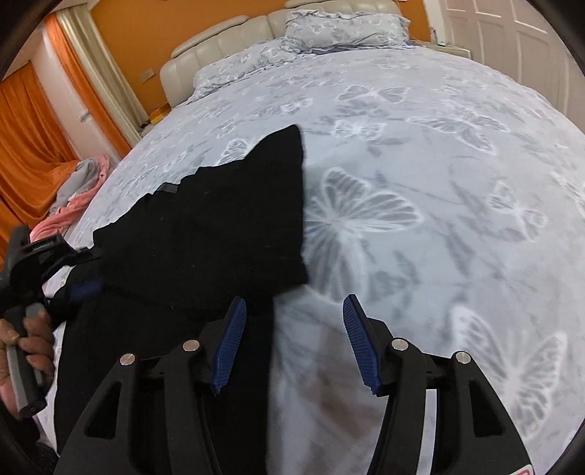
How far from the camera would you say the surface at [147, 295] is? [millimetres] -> Its depth is about 196 millimetres.
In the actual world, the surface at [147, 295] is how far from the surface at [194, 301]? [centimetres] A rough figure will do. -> ~7 centimetres
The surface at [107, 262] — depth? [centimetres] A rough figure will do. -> It's about 26 centimetres away.
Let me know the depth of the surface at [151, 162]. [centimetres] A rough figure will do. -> About 55 centimetres from the camera.
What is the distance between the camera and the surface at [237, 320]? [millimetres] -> It's about 103 millimetres away.
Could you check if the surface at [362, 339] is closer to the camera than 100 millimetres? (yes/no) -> Yes.
